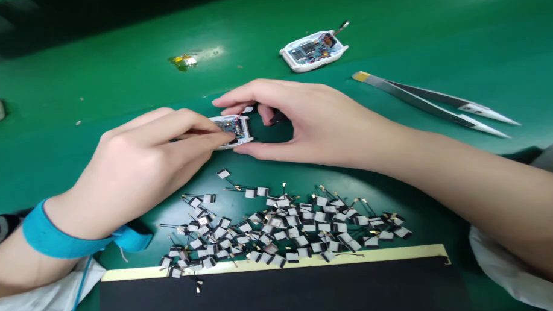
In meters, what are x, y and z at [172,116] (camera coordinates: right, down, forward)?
(-0.060, -0.030, 0.100)

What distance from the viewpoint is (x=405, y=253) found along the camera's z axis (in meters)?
0.157

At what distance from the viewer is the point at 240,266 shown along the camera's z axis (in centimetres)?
13.6

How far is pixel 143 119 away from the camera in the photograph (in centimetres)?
9.6

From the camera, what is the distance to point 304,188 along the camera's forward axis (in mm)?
161

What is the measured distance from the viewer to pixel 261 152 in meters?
0.142

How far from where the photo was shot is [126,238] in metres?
0.118

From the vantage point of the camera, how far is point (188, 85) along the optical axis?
0.177 meters

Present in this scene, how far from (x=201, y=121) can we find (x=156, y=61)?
0.452ft

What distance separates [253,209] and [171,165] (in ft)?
0.307

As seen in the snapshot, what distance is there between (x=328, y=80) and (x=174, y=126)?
155 millimetres

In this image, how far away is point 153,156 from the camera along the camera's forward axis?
0.080 metres

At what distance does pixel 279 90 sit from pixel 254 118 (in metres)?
0.056

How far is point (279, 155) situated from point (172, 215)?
113 millimetres

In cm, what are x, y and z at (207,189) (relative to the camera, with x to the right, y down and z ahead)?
(-5.9, 4.0, 15.2)

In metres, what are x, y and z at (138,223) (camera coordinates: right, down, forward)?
(-0.115, 0.077, 0.133)

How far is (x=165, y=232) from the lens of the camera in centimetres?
13.9
